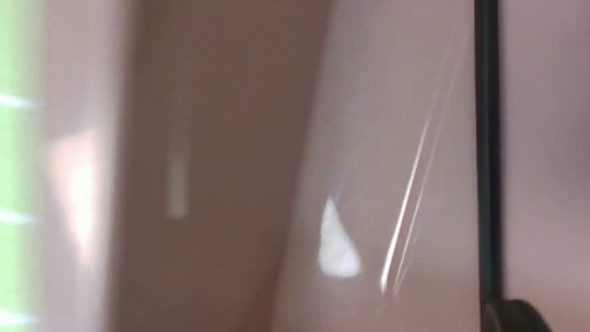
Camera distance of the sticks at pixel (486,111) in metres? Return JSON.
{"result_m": 0.184}
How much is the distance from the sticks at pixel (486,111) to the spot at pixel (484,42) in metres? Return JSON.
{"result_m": 0.020}
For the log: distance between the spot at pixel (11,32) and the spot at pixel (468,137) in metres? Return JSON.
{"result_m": 0.151}
